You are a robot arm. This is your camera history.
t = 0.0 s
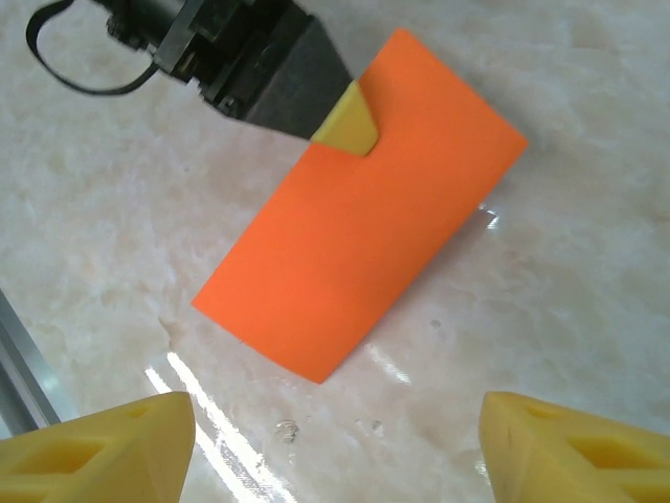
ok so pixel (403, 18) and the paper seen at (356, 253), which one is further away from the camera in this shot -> pixel (403, 18)
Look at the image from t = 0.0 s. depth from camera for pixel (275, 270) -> ~235 mm
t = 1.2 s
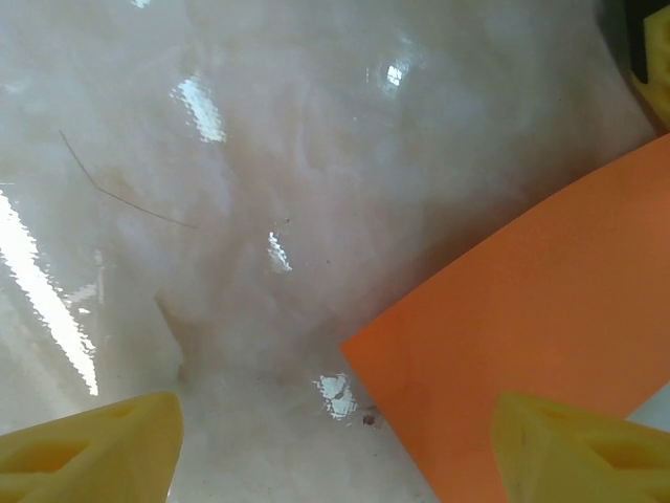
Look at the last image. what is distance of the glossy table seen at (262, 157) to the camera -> ~106 mm
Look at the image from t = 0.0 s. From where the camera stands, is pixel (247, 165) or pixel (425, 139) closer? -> pixel (425, 139)
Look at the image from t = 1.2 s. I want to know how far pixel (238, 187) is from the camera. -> ~105 mm
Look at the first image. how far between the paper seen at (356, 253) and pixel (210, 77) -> ~114 mm
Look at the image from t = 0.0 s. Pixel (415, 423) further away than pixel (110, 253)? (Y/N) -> N
